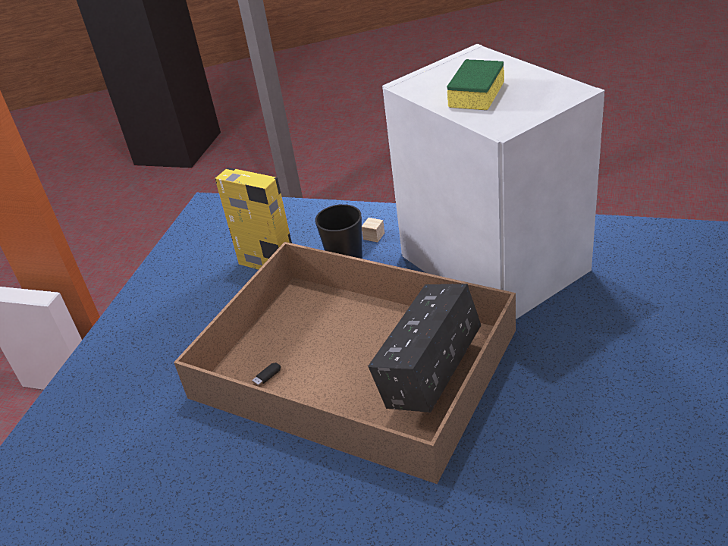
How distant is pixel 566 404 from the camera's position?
3.504 ft

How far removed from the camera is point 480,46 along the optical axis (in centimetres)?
124.6

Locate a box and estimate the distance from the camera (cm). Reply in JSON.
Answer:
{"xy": [253, 214], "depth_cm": 130.4}

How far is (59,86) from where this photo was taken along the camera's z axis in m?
4.256

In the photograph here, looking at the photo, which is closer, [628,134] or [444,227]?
[444,227]

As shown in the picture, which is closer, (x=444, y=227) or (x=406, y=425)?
(x=406, y=425)

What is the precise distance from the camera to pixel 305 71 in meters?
4.196

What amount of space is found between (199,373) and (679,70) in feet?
10.789

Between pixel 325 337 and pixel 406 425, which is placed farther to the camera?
pixel 325 337

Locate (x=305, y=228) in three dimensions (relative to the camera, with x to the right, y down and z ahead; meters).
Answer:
(-0.110, -0.083, 1.472)

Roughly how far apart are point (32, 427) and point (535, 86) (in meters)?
0.879

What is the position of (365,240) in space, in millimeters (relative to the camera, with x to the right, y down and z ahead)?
(3, -59, 1418)

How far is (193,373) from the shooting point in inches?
43.71

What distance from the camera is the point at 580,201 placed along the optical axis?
117.0 cm

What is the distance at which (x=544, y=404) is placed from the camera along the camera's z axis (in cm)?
107.3

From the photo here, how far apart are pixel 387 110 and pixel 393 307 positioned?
1.015 ft

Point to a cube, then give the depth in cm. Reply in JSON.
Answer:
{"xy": [372, 230], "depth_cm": 139.6}

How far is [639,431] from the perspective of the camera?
3.341ft

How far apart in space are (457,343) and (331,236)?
30.1 cm
